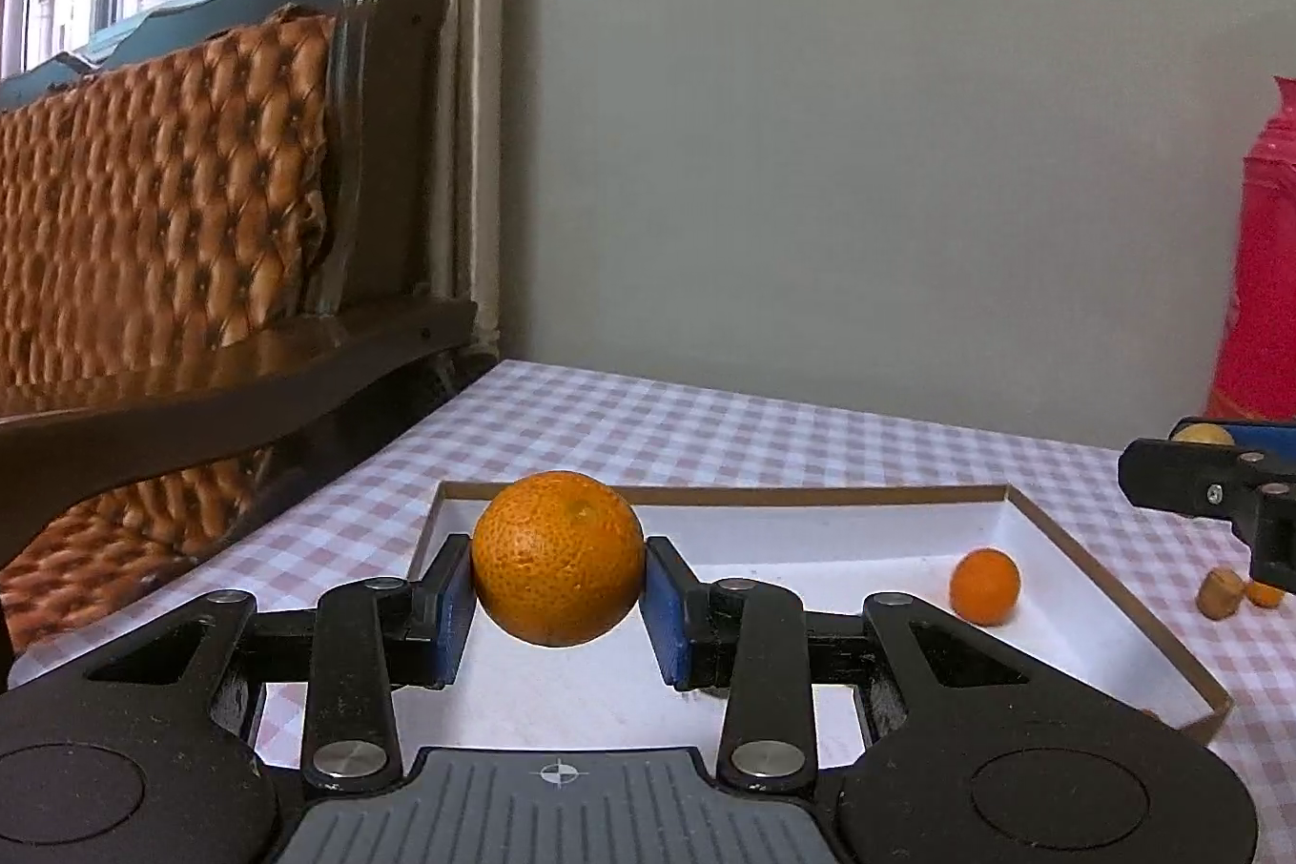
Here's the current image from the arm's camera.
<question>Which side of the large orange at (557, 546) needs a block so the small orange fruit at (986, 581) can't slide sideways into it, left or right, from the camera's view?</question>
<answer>right</answer>
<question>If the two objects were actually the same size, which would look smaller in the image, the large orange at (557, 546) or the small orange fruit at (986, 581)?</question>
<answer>the small orange fruit</answer>
